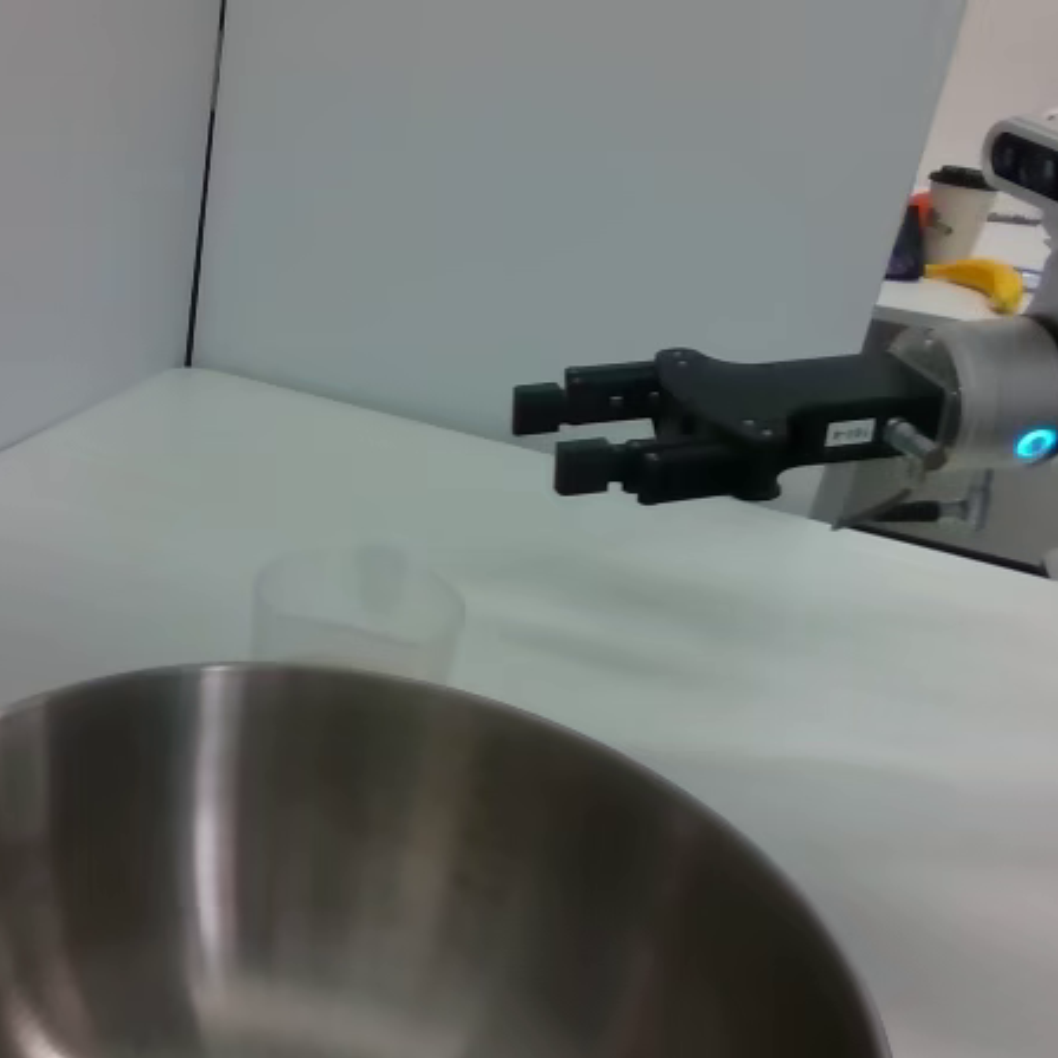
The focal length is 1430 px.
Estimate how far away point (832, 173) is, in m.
0.77
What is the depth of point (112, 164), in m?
0.78
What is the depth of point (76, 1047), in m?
0.36
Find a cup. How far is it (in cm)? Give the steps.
Position in the image: (962, 199)
Endpoints: (954, 261), (966, 167)
Size in the image = sqrt((966 - 954)^2 + (261 - 167)^2) = 95 px
Real size ≈ 11.5 cm
Distance = focal length * real size / size in the image = 1430 * 11.5 / 95 = 173.1 cm
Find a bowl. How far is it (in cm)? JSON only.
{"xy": [218, 898], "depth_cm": 39.2}
